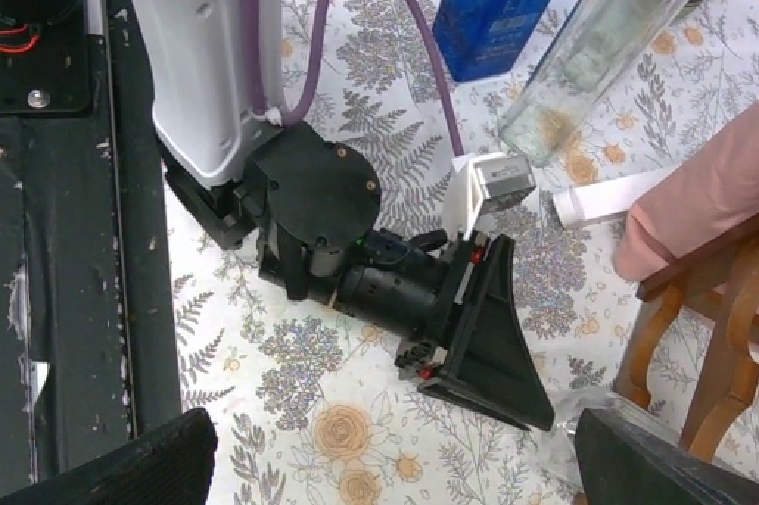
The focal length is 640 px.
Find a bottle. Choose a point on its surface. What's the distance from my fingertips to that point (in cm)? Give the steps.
Where the fingertips would meet: at (397, 423), depth ~ 14.9 cm
Bottle: at (540, 130), depth ~ 51.9 cm
Forward = object depth - fingertip depth = 51.9 - 14.9 = 37.0 cm
Right of the fingertips ~ 11.4 cm
Down from the fingertips ~ -19.3 cm
Straight-line distance = sqrt(forward**2 + right**2 + down**2) = sqrt(37.0**2 + 11.4**2 + (-19.3)**2) = 43.3 cm
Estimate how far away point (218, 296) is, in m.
0.47
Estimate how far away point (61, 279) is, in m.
0.44
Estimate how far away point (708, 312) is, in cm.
51.6
